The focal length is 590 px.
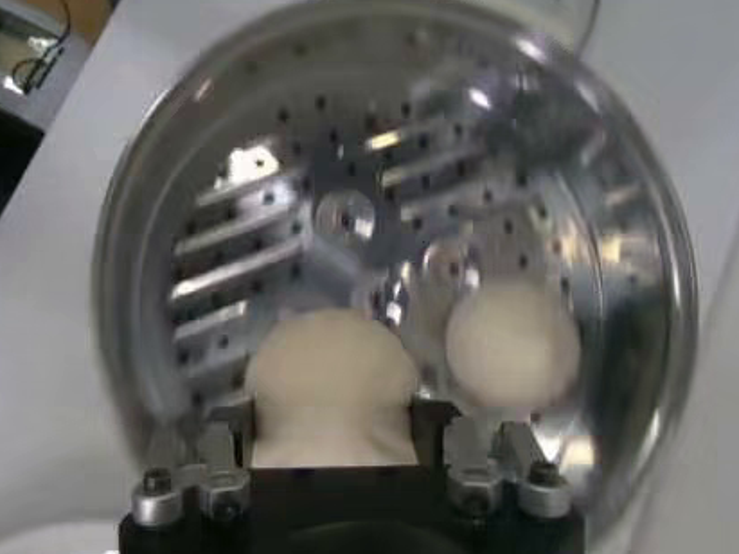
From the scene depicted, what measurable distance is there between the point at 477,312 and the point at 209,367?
0.513 feet

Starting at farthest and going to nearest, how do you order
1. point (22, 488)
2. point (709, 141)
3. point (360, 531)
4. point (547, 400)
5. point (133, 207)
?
point (709, 141) > point (22, 488) > point (547, 400) > point (133, 207) > point (360, 531)

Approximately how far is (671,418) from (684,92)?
1.350 ft

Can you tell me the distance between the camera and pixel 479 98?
1.188ft

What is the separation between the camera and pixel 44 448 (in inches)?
17.32

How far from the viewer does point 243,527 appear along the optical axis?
0.142 meters

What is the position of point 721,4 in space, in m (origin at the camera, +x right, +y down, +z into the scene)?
(0.348, -0.269, 0.619)

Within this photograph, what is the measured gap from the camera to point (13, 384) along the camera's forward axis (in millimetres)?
442

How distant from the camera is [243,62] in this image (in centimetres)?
29.6

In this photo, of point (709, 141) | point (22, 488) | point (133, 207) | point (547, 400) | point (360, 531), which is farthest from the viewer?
point (709, 141)

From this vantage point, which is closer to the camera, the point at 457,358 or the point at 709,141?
the point at 457,358

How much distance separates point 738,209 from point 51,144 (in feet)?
2.034

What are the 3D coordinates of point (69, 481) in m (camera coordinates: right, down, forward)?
(-0.235, 0.160, 0.440)

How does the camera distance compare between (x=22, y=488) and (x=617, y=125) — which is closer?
(x=617, y=125)

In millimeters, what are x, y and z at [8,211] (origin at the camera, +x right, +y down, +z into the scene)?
(-297, -54, 462)

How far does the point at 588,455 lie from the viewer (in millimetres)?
325

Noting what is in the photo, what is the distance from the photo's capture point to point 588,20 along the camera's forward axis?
583 millimetres

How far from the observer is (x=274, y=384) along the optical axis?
23.0 cm

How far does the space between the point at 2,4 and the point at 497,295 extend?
109.4cm

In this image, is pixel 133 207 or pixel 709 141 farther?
pixel 709 141

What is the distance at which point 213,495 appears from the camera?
145 millimetres

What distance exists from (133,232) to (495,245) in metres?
0.213

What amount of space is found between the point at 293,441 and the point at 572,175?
0.786 ft
